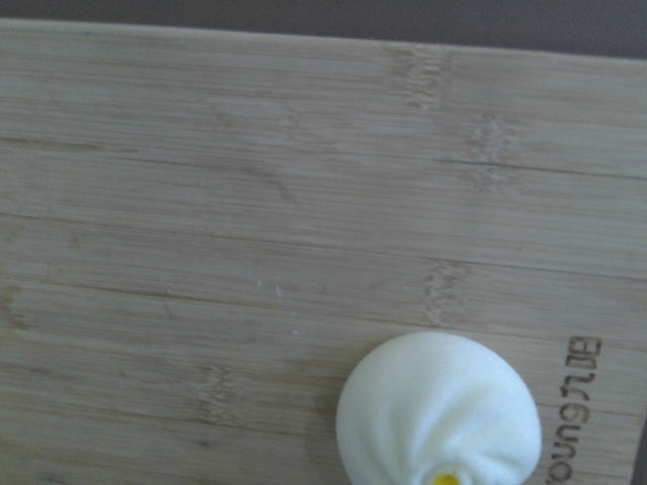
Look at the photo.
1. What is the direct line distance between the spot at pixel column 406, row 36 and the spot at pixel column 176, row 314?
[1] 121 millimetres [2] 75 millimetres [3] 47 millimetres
[1] 121 millimetres
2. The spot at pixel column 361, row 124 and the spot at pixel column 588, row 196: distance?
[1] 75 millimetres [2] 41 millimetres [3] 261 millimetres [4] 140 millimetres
[1] 75 millimetres
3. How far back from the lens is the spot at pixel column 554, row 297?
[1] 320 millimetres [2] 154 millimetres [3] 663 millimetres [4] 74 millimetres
[2] 154 millimetres
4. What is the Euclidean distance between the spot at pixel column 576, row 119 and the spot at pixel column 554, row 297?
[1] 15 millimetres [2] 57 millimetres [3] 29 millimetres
[2] 57 millimetres
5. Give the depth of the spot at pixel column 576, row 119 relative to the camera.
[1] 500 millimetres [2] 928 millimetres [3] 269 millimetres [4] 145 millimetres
[4] 145 millimetres
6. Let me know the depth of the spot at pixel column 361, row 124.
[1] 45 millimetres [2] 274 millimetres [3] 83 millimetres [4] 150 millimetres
[4] 150 millimetres
